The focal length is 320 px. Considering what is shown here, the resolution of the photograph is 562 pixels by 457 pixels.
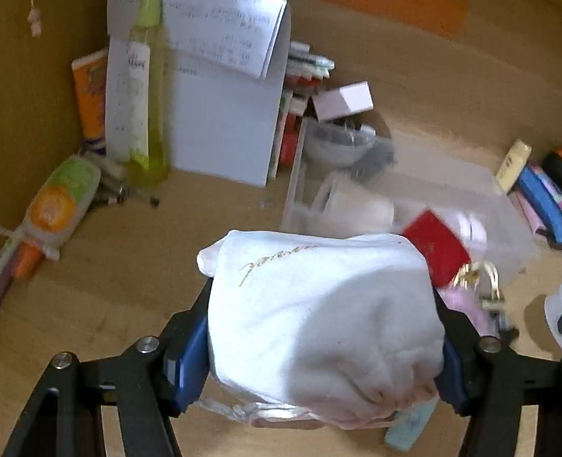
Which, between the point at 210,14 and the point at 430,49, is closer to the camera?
the point at 210,14

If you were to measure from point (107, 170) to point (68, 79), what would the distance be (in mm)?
115

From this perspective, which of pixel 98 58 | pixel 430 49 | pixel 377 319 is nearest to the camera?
pixel 377 319

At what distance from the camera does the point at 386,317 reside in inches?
3.33

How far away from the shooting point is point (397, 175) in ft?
1.24

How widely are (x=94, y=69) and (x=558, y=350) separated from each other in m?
0.61

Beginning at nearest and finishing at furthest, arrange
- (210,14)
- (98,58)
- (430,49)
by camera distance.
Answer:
(210,14) < (98,58) < (430,49)

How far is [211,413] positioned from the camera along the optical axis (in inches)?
7.41

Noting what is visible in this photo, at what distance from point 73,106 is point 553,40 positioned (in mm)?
685

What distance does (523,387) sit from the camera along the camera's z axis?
0.168ft

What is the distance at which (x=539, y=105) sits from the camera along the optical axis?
0.38m

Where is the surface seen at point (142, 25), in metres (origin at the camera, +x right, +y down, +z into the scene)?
(-0.135, -0.179, 0.230)

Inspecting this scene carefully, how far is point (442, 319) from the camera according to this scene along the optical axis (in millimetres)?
87

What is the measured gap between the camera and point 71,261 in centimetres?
25.0

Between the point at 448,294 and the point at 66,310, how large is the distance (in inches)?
12.14

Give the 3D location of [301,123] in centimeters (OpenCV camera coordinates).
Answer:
(2.3, -12.1, 35.4)

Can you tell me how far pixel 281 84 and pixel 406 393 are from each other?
0.28 meters

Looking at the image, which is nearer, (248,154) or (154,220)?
(154,220)

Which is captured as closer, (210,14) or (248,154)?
(210,14)

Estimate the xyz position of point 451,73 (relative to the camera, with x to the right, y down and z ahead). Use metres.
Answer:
(0.247, -0.226, 0.378)

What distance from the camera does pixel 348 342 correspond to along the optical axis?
0.266ft

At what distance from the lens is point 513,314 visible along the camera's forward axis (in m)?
0.27

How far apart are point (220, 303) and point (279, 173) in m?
0.32
